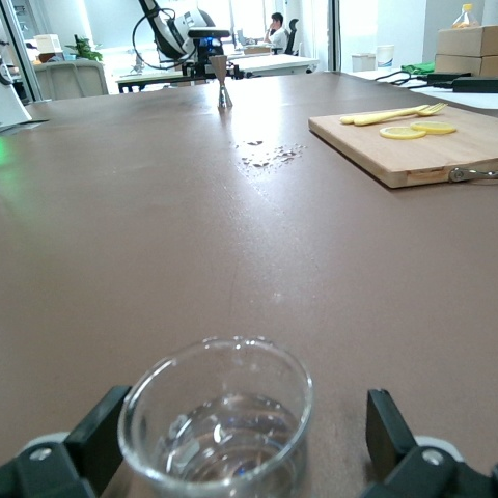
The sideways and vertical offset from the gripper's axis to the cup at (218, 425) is 0.5 inches left and 0.3 inches down.
